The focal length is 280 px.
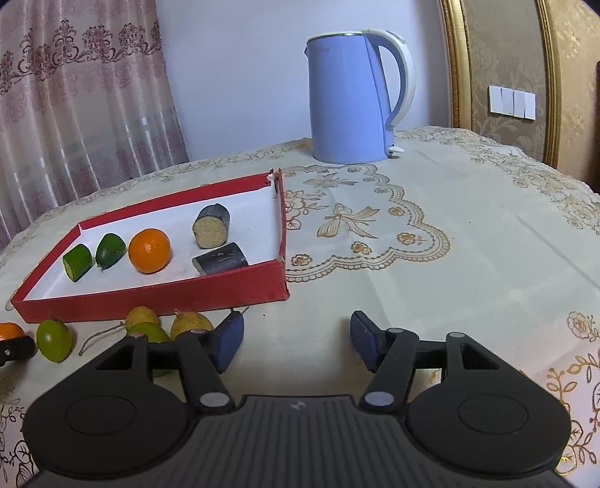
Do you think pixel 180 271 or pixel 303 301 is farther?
pixel 180 271

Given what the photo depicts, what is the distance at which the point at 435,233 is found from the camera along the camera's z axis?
0.24 meters

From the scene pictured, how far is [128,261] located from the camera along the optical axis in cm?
27.3

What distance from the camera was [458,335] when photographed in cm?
8.4

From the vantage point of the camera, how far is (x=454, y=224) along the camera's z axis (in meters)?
0.25

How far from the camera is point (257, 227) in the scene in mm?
290

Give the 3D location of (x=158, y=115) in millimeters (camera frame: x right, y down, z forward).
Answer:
(-691, -665, 1157)

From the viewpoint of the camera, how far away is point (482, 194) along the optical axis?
295 millimetres

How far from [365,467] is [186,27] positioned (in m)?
1.47

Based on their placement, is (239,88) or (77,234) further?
(239,88)

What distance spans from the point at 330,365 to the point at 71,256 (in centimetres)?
30.5

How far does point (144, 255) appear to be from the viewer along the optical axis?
0.23 metres

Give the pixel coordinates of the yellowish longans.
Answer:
(191, 325)

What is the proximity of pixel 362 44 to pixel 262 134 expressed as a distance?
846 millimetres

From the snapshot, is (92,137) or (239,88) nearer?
(92,137)

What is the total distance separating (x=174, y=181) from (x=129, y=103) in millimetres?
881

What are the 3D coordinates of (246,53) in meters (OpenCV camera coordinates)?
(-0.208, -0.807, 0.939)

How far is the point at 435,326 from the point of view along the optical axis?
0.16 meters
